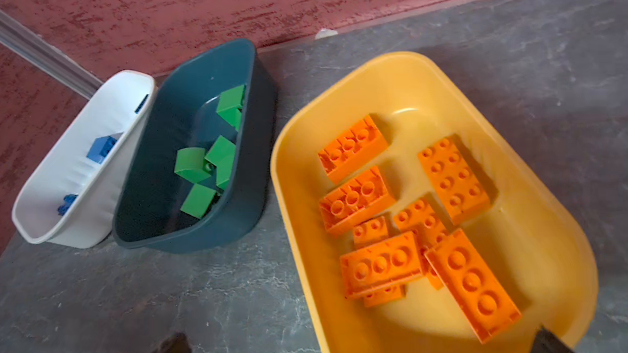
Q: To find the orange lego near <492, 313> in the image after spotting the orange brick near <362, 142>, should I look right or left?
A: Right.
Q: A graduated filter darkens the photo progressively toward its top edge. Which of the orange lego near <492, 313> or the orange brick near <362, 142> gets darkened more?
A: The orange brick.
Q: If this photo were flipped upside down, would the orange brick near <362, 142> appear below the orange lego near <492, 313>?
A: Yes.
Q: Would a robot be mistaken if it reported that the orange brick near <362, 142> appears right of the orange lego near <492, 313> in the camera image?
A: Yes.
